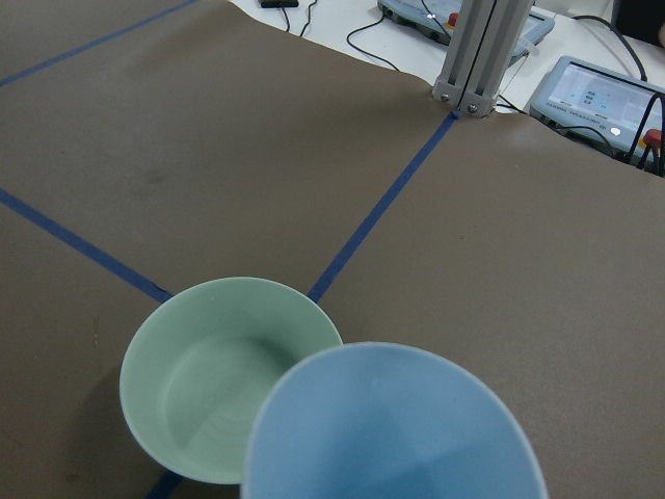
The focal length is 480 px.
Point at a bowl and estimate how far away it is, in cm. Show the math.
Location: (368, 420)
Edges: (257, 421), (515, 421)
Apparent size = 515 - 257 = 258 px
Actual size ≈ 9.8 cm
Depth = focal length * actual size / apparent size = 480 * 9.8 / 258 = 18.2 cm
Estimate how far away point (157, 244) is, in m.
0.370
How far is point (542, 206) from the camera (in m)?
0.448
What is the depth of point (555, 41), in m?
0.918
